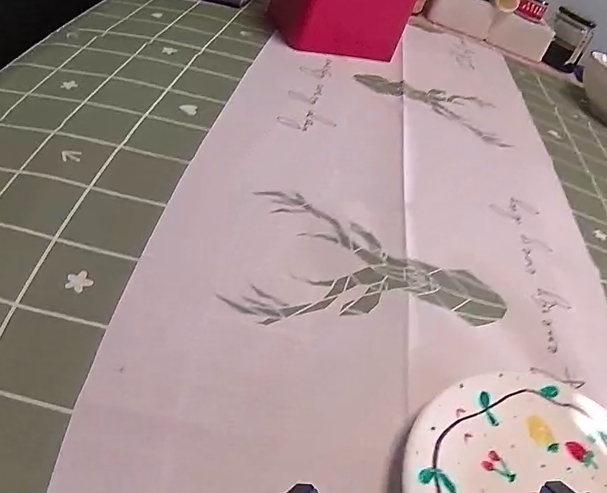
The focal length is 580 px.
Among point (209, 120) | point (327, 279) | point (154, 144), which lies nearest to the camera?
point (327, 279)

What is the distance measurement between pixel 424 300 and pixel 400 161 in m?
0.151

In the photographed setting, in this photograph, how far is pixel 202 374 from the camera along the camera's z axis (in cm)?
24.2

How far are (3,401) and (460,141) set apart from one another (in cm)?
40.8

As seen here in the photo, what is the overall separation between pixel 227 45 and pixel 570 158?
1.172ft

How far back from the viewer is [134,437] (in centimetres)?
21.2

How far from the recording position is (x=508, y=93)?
2.098 feet

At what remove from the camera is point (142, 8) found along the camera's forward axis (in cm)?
57.5

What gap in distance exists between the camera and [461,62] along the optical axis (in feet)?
2.222

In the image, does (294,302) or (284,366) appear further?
(294,302)

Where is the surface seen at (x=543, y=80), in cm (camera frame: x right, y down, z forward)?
(32.1, -24.5, 74.1)

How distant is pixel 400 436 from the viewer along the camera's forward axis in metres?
0.239

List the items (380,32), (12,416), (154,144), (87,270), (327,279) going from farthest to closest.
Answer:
(380,32)
(154,144)
(327,279)
(87,270)
(12,416)

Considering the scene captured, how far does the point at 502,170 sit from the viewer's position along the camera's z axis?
1.538 feet

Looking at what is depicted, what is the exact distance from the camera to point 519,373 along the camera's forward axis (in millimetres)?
273

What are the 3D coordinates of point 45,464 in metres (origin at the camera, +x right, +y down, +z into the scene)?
(-0.102, 0.076, 0.194)

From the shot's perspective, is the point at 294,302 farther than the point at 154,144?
No

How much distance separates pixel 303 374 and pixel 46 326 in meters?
0.121

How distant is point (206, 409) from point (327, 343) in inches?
2.78

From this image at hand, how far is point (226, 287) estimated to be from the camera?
285mm

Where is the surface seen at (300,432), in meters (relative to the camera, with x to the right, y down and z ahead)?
(-0.003, 0.076, 0.230)

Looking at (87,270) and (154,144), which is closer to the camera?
(87,270)

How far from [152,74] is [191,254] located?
22.3 centimetres
